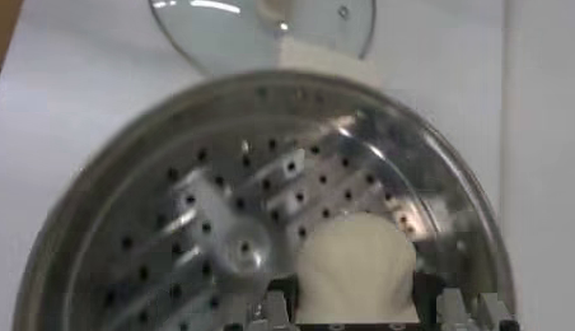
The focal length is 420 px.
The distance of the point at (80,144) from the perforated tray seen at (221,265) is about 236 millimetres.
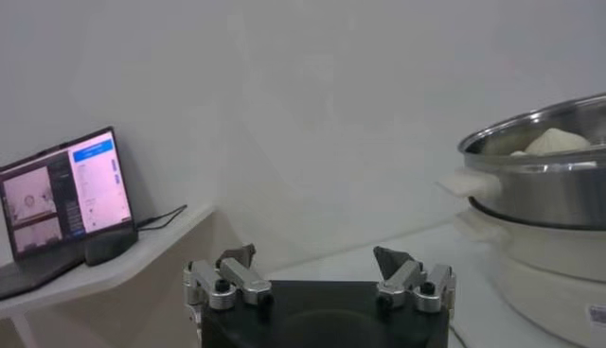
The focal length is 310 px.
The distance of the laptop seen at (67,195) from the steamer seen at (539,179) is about 925 millimetres.
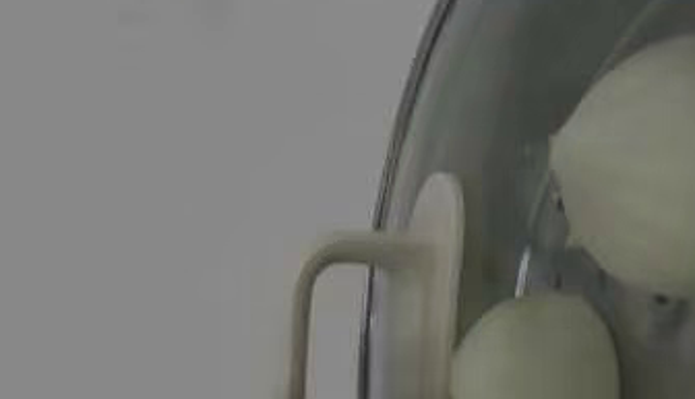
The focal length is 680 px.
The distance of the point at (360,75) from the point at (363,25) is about 37 millimetres.
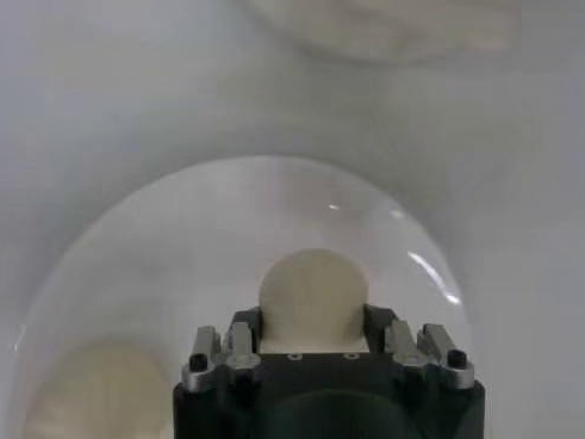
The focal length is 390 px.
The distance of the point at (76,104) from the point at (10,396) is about 186 millimetres.
